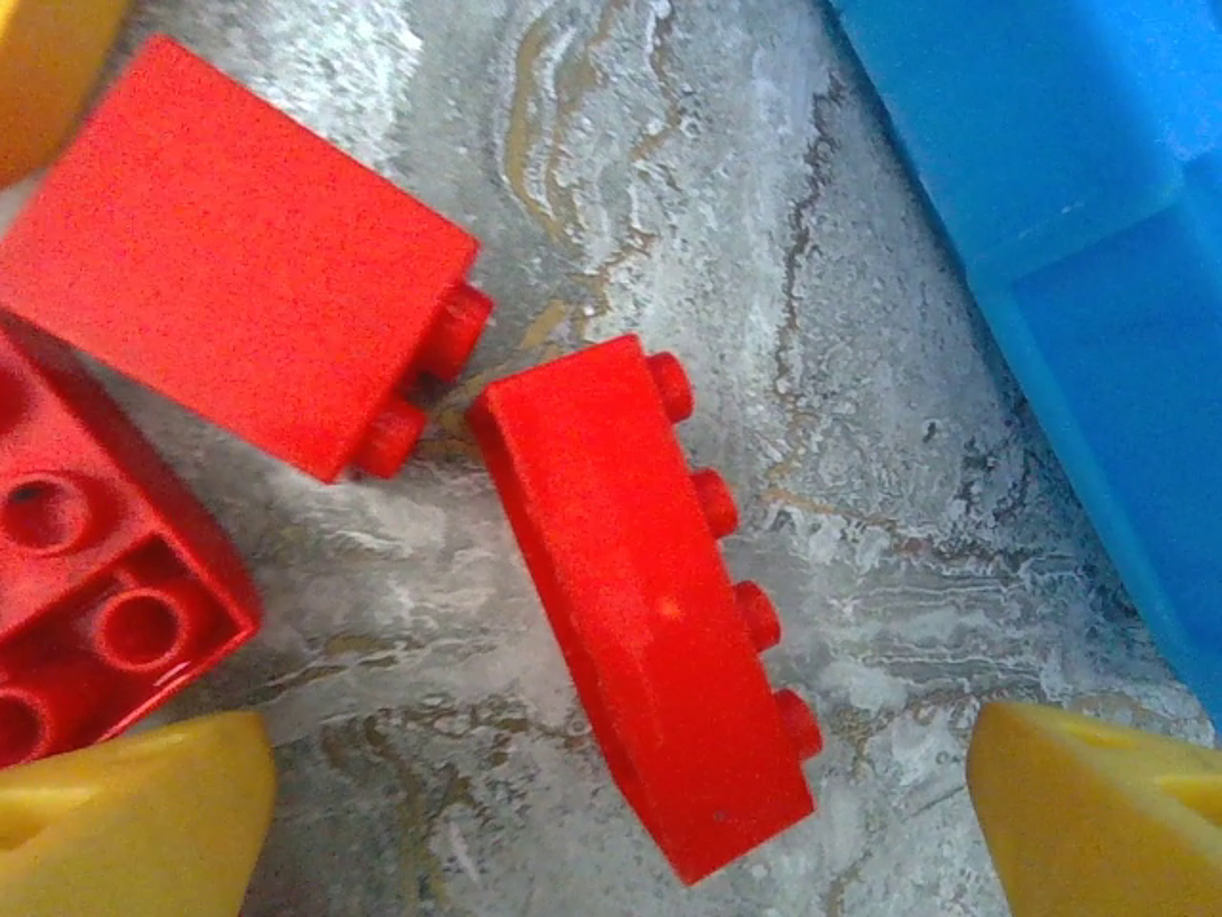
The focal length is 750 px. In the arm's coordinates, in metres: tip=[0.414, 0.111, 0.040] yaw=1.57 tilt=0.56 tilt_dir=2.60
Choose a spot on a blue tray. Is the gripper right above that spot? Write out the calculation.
Blue tray: at (1058, 123)
Going straight down, the gripper lands at: (622, 741)
Gap right in the image ≈ 0.046 m
Gap up in the image ≈ 0.073 m
Image right, in the arm's axes = (cos(yaw), sin(yaw)) = (cos(1.57), sin(1.57)) = (0.001, 1.000)
Image up, in the arm's axes = (-sin(yaw), cos(yaw)) = (-1.000, 0.001)
Move = gap right × image right + gap up × image up = 0.046 × (0.001, 1.000) + 0.073 × (-1.000, 0.001) = (-0.073, 0.046) m
Goal = tip + move = (0.414, 0.111) + (-0.073, 0.046) = (0.341, 0.157) m
Length of the move = √((-0.073)² + 0.046²) = 0.086 m
Lined up (within 0.02 m)? 0.086 ≥ 0.02, so no
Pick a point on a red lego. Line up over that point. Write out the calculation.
Red lego: at (617, 530)
Going straight down, the gripper lands at: (622, 741)
Gap right in the image ≈ -0.001 m
Gap up in the image ≈ 0.027 m
Image right, in the arm's axes = (cos(yaw), sin(yaw)) = (cos(1.57), sin(1.57)) = (0.001, 1.000)
Image up, in the arm's axes = (-sin(yaw), cos(yaw)) = (-1.000, 0.001)
Move = gap right × image right + gap up × image up = -0.001 × (0.001, 1.000) + 0.027 × (-1.000, 0.001) = (-0.027, -0.001) m
Goal = tip + move = (0.414, 0.111) + (-0.027, -0.001) = (0.387, 0.110) m
Length of the move = √((-0.027)² + (-0.001)²) = 0.027 m
Lined up to begin with (within 0.02 m)? 0.027 ≥ 0.02, so no
